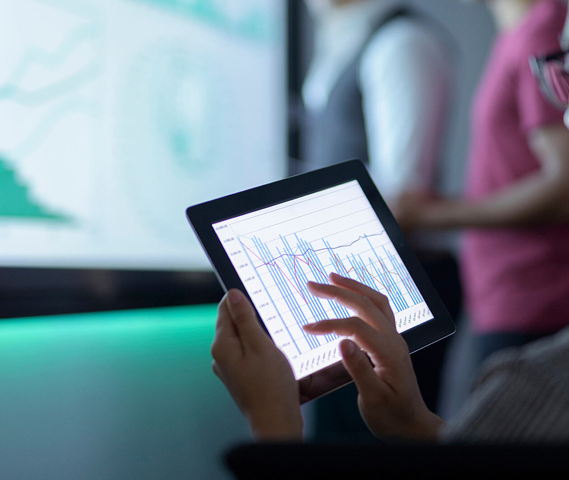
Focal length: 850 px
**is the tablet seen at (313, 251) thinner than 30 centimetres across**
Yes.

